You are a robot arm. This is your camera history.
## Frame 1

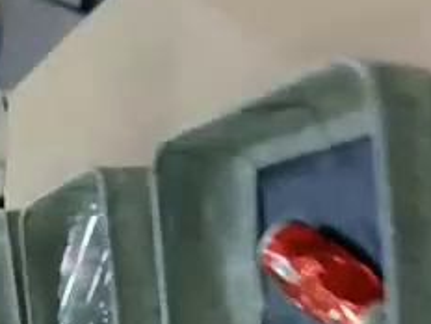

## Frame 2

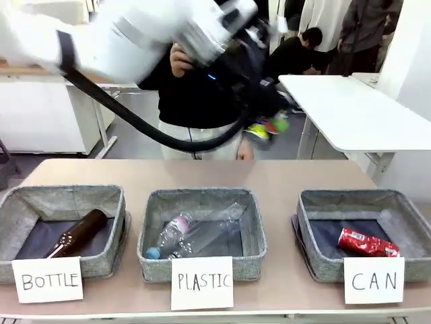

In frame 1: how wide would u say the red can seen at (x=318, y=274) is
62 mm

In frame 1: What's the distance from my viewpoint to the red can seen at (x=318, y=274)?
502 mm

